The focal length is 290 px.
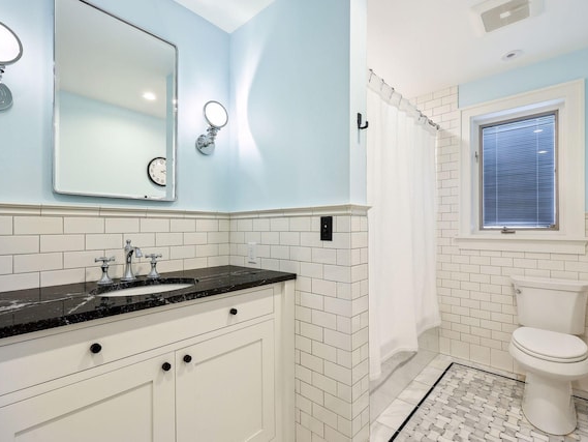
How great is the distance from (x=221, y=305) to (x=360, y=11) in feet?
4.90

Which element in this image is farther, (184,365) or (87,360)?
(184,365)

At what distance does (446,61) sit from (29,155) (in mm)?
2599

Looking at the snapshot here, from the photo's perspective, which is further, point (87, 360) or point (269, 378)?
point (269, 378)

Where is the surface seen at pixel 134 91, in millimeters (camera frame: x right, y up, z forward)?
(-840, 682, 1554)

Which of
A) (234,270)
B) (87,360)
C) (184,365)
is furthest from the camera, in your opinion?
(234,270)

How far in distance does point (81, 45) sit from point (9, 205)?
2.60 ft

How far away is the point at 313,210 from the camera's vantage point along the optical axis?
143 cm

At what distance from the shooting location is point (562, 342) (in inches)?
66.4

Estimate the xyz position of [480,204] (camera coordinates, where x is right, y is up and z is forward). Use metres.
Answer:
(1.63, 0.14, 2.49)

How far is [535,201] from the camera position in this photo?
2.23 metres

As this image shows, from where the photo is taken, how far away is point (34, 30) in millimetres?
1240

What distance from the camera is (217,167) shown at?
1853 mm

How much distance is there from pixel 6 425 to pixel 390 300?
1711mm

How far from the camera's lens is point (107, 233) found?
140cm

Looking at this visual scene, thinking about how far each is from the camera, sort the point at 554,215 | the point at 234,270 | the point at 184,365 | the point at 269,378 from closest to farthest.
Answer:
the point at 184,365 < the point at 269,378 < the point at 234,270 < the point at 554,215

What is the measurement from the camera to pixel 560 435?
1.56 meters

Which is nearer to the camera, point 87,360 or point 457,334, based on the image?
point 87,360

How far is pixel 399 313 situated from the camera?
1.87 metres

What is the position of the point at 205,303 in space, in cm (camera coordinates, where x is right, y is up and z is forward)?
(-35, -33, 117)

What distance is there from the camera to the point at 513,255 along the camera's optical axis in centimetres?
221

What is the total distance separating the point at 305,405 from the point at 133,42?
2.05m

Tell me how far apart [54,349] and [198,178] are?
1.13 m
